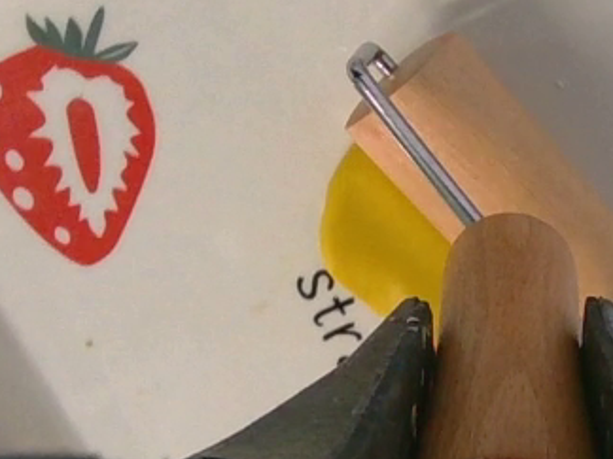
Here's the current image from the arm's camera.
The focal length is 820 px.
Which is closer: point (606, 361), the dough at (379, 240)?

point (606, 361)

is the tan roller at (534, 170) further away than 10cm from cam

yes

